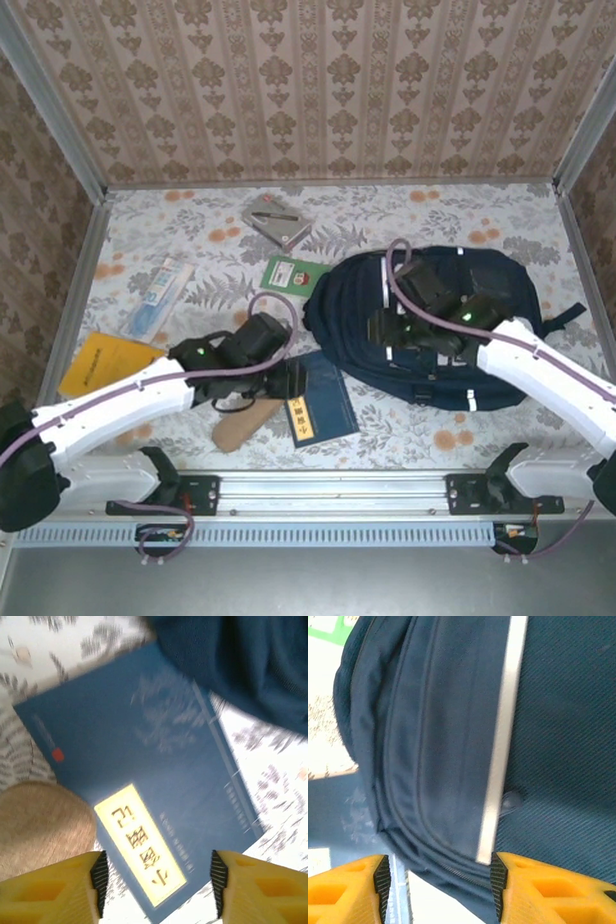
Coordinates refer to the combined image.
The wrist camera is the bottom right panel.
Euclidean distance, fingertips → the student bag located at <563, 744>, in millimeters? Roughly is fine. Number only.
113
